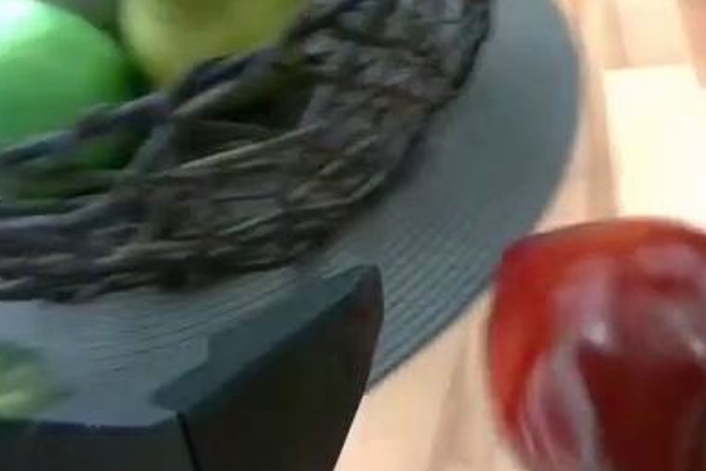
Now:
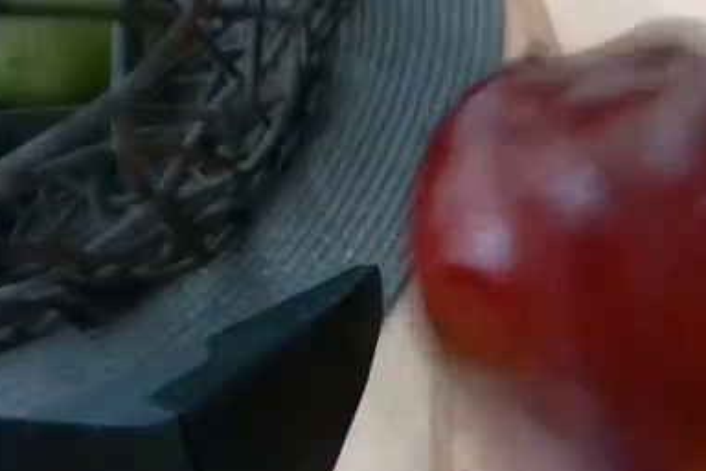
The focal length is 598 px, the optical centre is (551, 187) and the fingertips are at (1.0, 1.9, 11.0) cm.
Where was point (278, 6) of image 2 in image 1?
[395, 80]
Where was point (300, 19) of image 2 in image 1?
[412, 94]
